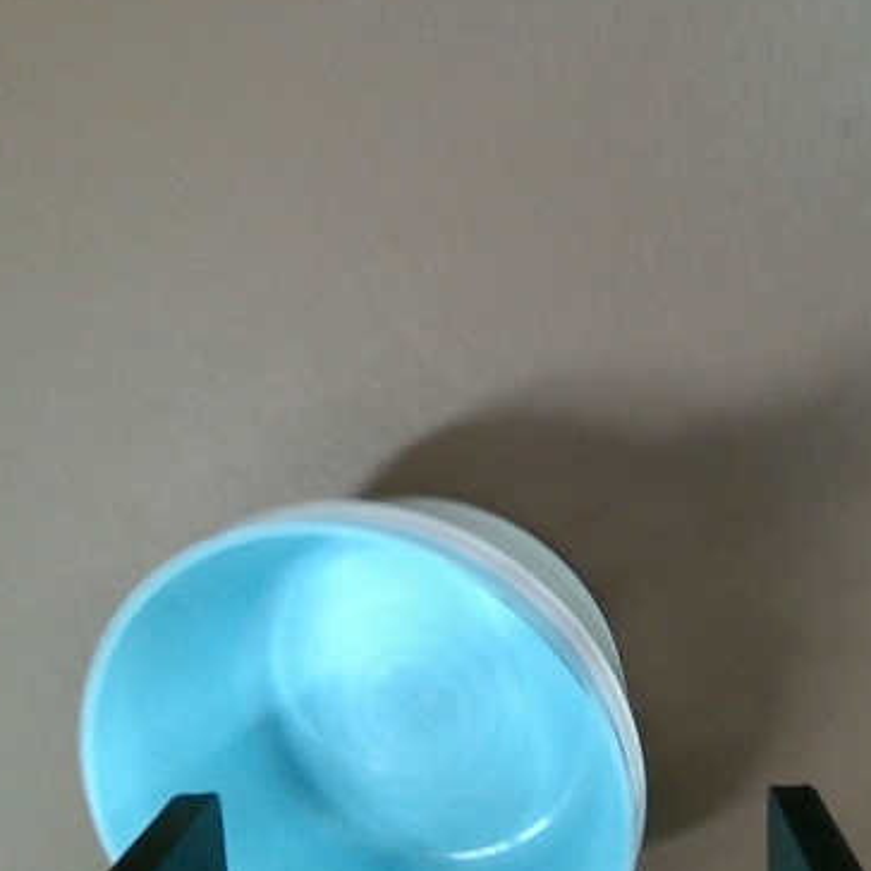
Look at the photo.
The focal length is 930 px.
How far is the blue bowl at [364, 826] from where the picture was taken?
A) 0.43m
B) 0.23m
B
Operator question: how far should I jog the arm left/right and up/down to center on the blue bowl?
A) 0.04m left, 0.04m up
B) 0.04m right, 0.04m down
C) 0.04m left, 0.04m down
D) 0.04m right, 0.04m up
C
